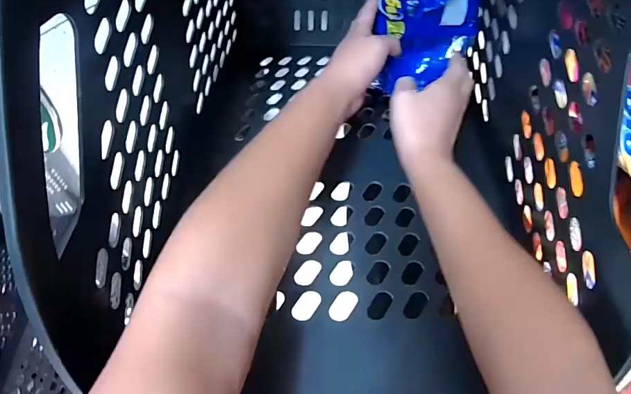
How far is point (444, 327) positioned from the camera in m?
0.348

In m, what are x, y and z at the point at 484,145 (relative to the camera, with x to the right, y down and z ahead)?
(0.197, -0.063, 0.474)

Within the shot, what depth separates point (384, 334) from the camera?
0.342m

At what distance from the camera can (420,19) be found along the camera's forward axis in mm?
432

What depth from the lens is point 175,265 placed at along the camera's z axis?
23.0 centimetres

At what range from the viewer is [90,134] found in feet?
0.822

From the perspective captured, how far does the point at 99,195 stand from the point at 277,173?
128 mm

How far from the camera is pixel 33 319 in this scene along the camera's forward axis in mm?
195

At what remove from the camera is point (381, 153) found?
1.554 feet

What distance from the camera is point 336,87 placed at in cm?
36.9

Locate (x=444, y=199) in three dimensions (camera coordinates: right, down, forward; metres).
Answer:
(0.103, 0.002, 0.332)

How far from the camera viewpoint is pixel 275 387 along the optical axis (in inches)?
12.92

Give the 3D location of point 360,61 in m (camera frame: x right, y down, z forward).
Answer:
(0.039, -0.128, 0.385)
